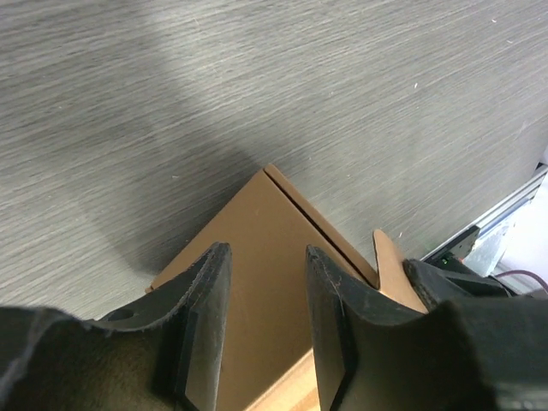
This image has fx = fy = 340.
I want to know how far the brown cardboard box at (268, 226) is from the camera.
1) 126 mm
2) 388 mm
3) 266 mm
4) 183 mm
4
